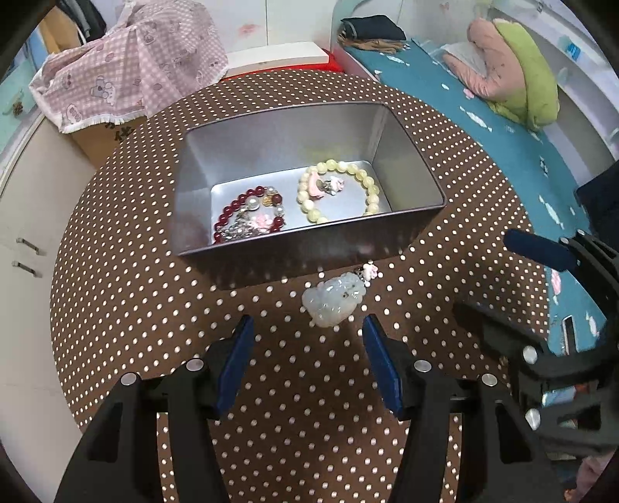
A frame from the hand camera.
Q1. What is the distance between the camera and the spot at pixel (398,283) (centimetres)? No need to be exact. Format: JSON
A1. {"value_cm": 17}

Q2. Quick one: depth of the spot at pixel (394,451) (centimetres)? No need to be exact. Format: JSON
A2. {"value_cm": 12}

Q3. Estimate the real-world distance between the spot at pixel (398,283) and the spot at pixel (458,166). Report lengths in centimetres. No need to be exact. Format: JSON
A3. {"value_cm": 16}

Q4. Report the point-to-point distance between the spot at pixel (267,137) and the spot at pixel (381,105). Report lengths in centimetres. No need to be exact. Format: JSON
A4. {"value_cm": 9}

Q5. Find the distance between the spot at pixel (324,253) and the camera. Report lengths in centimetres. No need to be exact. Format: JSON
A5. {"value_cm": 14}

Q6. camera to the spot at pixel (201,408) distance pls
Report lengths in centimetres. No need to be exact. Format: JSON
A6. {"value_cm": 6}

